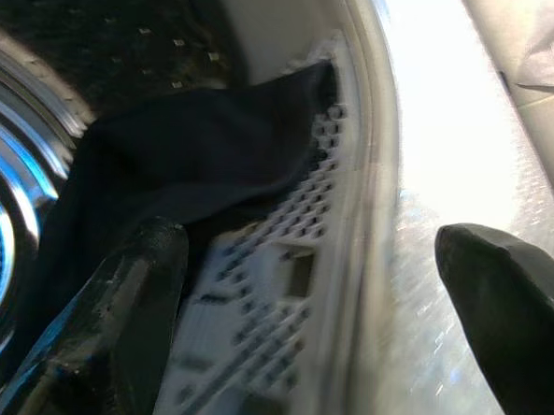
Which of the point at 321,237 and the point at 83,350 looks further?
the point at 321,237

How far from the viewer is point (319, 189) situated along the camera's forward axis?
170 mm

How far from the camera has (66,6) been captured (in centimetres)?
43.1

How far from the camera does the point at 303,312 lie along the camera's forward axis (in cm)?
13.8

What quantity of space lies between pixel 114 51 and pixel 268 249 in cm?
42.8

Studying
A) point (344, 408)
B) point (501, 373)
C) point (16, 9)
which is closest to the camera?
point (501, 373)

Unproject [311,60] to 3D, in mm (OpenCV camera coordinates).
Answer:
(19, -82, 210)

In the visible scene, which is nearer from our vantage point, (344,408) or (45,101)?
(344,408)

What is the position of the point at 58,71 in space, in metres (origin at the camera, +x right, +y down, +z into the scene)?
(-0.310, -0.193, 0.530)

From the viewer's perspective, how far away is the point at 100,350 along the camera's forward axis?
0.188 ft

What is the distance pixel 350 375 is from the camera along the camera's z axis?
4.88 inches

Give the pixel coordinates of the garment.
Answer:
(187,154)

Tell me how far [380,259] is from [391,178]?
1.46 inches

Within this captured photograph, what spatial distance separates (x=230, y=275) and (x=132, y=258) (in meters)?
0.085

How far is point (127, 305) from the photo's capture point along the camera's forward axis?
64 mm

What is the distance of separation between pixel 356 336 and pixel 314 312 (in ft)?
0.054

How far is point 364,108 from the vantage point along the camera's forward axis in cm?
18.8

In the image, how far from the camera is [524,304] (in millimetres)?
68
